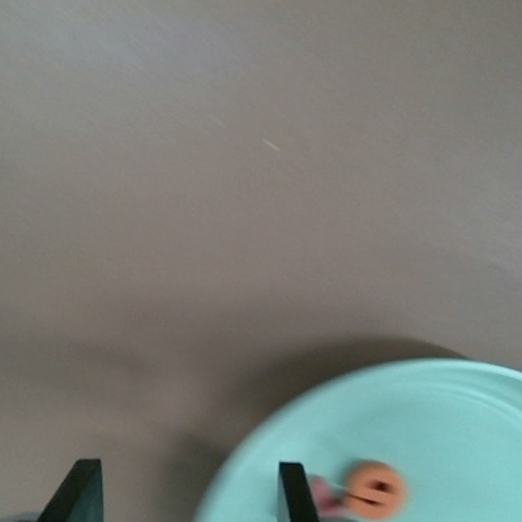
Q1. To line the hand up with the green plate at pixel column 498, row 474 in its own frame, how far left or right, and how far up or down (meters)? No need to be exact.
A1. The gripper should go 0.13 meters right and 0.03 meters down.

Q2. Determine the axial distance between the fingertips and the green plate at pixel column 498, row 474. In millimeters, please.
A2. Approximately 67 millimeters.

